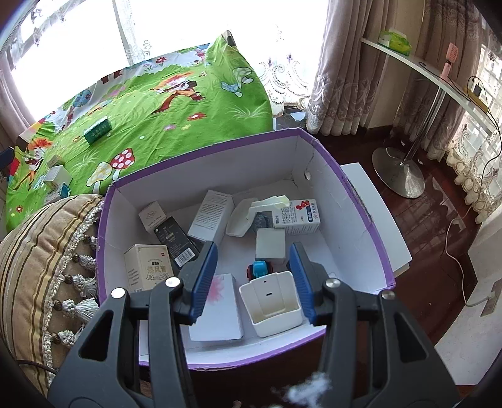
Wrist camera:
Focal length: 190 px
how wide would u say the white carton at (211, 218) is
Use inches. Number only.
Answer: 1.9
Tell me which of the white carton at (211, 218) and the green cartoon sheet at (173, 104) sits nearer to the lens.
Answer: white carton
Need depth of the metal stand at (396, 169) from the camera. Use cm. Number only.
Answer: 96.3
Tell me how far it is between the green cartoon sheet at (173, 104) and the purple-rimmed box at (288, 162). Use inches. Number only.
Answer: 10.9
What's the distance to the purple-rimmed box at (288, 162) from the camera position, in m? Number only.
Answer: 0.316
